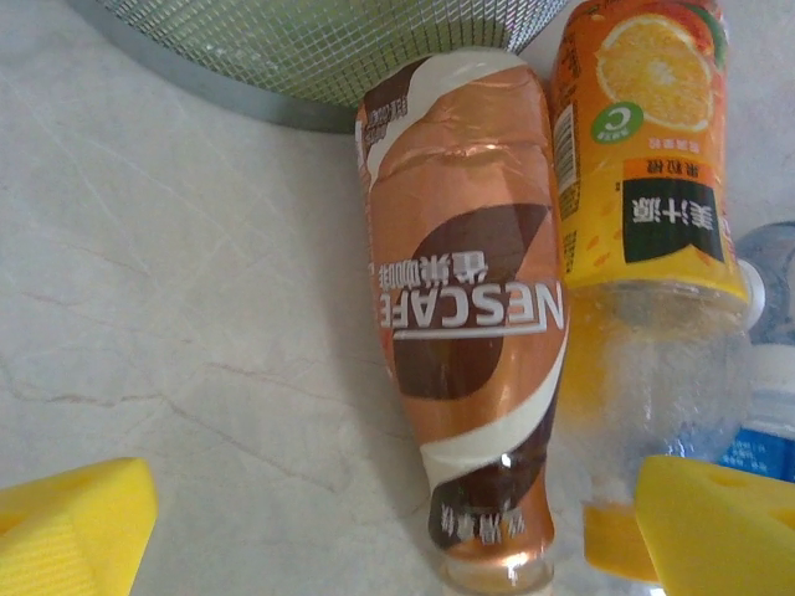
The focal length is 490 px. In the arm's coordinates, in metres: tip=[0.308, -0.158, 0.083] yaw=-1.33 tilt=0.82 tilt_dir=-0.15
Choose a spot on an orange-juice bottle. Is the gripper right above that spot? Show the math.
Orange-juice bottle: at (655, 384)
Where the gripper would land: (315, 469)
Offset right in the picture ≈ 0.088 m
Offset up in the picture ≈ 0.024 m
Picture right, in the arm's axes = (cos(yaw), sin(yaw)) = (cos(-1.33), sin(-1.33)) = (0.238, -0.971)
Picture up, in the arm's axes = (-sin(yaw), cos(yaw)) = (0.971, 0.238)
Move = offset right × picture right + offset up × picture up = 0.088 × (0.238, -0.971) + 0.024 × (0.971, 0.238) = (0.044, -0.080) m
New position = tip + move = (0.308, -0.158) + (0.044, -0.080) = (0.352, -0.238) m
Distance to move = √(0.044² + (-0.080)²) = 0.091 m
Lined up (within 0.02 m)? 0.091 ≥ 0.02, so no
